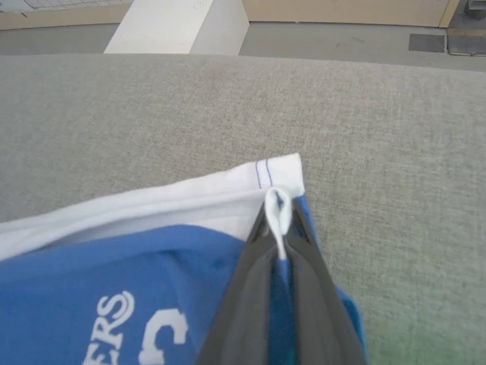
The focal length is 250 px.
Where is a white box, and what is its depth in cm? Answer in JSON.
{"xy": [180, 25], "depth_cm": 48.8}
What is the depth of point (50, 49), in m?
0.819
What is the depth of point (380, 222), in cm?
9.6
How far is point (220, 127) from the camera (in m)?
0.130
